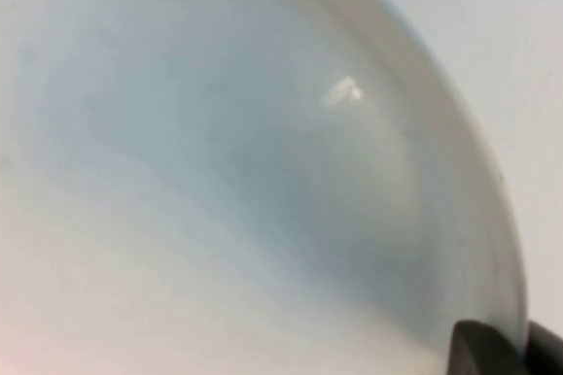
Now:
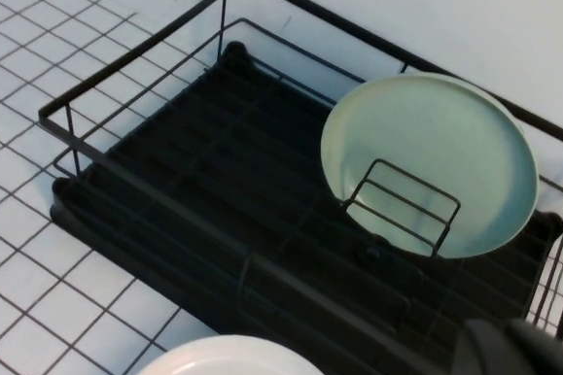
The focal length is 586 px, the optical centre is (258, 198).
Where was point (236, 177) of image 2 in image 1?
out of view
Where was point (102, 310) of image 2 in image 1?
out of view
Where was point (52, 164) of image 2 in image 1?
out of view
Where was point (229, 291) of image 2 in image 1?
out of view
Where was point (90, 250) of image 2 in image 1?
out of view
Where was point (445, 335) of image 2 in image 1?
out of view
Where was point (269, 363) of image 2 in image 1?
out of view
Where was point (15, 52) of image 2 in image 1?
out of view
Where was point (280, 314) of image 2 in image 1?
out of view
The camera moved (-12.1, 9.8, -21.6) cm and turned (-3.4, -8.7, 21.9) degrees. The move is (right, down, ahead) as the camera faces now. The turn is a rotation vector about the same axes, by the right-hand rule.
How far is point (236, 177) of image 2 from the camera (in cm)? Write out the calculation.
Same point in image 1: out of view, so can't triangulate
Estimated depth ≈ 61.2 cm
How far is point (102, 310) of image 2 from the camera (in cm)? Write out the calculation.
Same point in image 1: out of view, so can't triangulate
Estimated depth ≈ 50.3 cm
